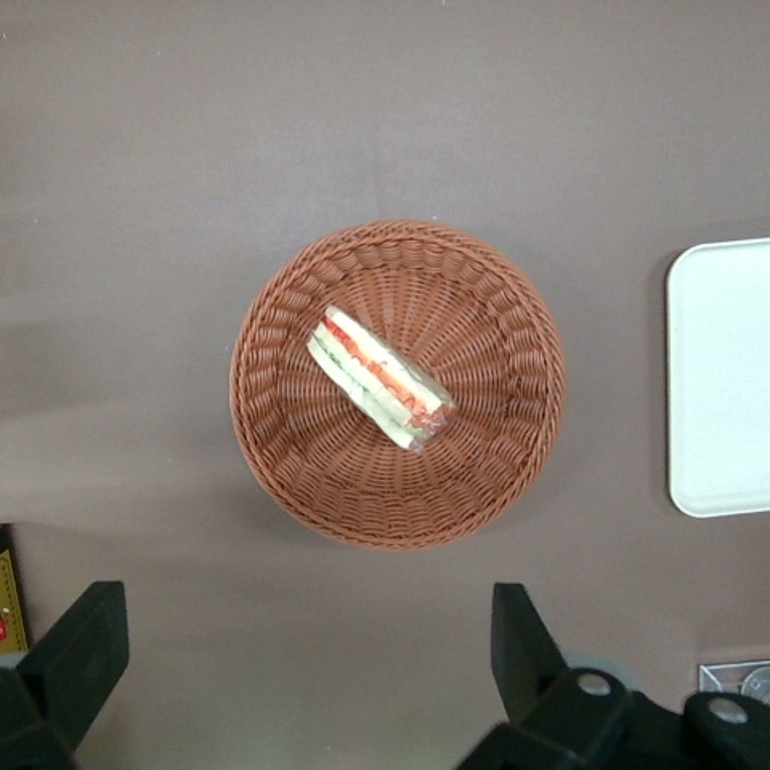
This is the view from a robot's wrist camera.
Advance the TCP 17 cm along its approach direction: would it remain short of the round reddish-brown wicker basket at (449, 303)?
Yes
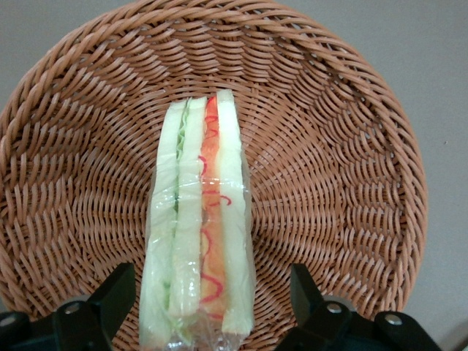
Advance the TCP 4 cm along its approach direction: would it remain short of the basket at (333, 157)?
Yes
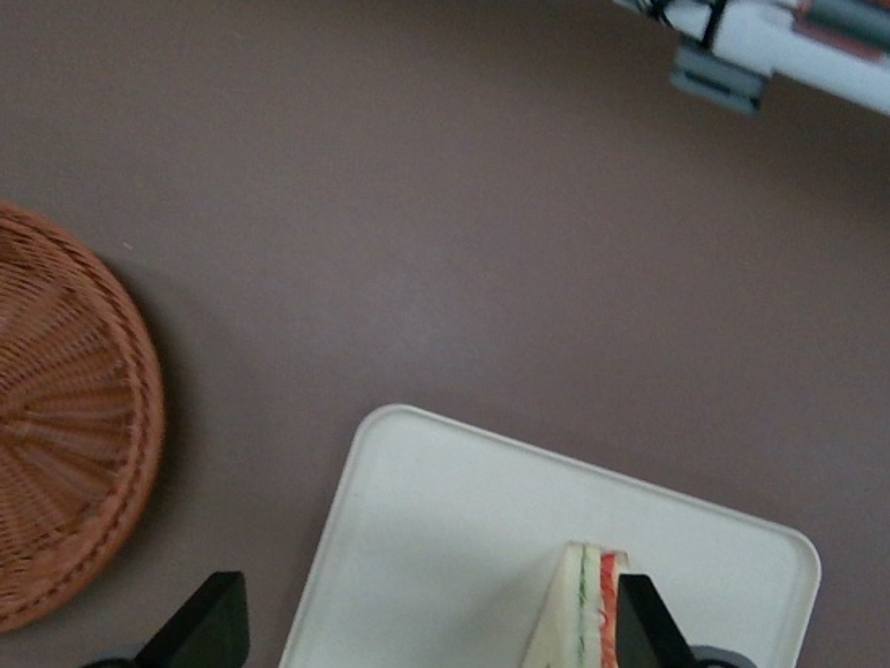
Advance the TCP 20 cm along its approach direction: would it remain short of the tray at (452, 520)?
Yes
